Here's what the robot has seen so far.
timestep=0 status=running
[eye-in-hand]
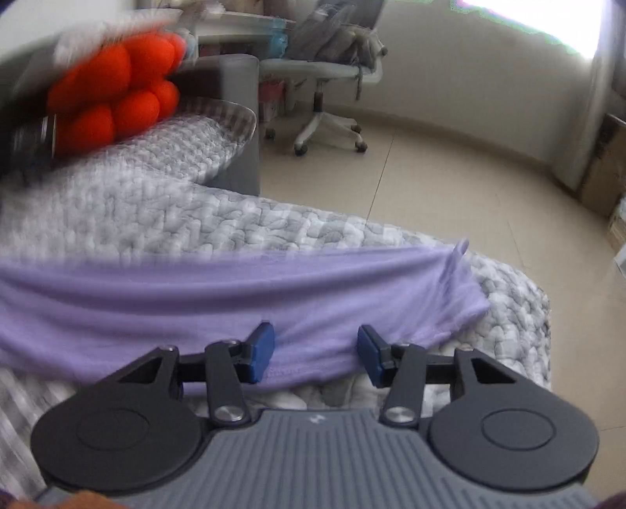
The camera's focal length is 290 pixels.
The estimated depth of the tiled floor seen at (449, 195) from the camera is 46 inches.
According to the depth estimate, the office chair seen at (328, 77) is 45 inches from the camera.
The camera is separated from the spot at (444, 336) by 7 inches.
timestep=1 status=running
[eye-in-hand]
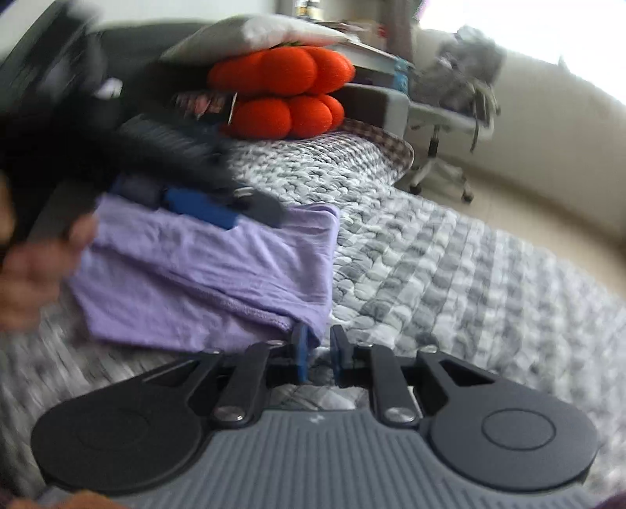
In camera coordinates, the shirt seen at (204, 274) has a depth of 8 inches.
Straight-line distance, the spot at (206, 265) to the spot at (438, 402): 8 inches.
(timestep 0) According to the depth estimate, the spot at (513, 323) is 7 inches from the camera.
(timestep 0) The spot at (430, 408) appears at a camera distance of 5 inches.
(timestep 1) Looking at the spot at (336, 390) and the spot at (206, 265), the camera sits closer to the spot at (336, 390).
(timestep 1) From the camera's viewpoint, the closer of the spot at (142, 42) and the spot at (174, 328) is the spot at (174, 328).
